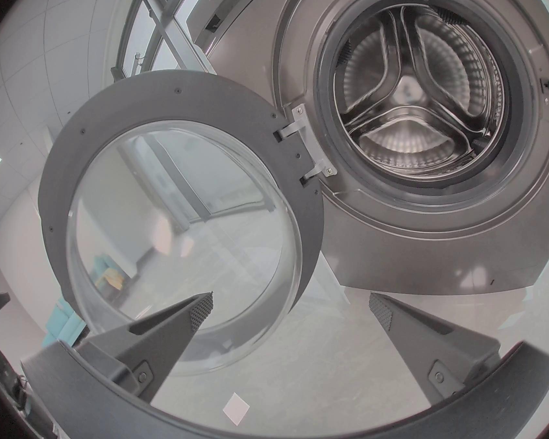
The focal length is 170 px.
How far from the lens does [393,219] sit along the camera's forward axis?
262 mm

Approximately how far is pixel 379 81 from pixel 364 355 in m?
0.707

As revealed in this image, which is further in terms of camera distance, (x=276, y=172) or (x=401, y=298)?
(x=401, y=298)

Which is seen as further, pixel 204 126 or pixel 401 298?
pixel 401 298

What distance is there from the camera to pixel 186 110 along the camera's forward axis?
0.543 ft

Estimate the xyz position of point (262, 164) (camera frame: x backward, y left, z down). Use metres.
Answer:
(-0.218, 0.017, -0.073)

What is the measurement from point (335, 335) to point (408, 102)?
0.675m

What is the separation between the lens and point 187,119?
169mm

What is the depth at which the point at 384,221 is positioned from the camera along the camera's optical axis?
277 mm

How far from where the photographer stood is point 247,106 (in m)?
0.191

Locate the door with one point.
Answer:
(184,234)

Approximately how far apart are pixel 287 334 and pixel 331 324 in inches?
5.76

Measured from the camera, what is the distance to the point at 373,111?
37.7 cm

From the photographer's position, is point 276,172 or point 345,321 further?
point 345,321

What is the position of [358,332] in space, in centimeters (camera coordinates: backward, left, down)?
(-37.9, -22.0, 31.2)

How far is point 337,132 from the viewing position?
226mm

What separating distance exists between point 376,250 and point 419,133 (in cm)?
35.6

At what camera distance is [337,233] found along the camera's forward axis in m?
0.361
